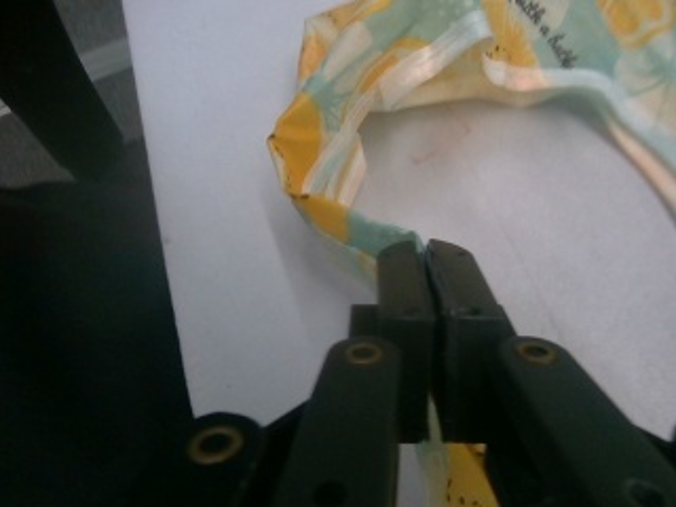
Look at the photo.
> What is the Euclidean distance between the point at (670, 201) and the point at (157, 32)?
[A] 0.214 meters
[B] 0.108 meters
[A]
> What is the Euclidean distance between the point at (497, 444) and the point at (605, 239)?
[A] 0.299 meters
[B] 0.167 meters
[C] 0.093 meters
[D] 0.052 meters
[C]
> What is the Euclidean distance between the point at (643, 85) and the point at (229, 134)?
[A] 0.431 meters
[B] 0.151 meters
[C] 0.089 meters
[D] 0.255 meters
[B]
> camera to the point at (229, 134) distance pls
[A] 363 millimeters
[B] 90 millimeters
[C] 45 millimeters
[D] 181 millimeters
[D]
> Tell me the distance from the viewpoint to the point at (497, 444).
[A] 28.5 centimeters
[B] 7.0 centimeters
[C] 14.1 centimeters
[B]
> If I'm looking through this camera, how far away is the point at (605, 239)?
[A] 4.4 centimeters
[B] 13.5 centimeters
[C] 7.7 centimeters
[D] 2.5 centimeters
[B]
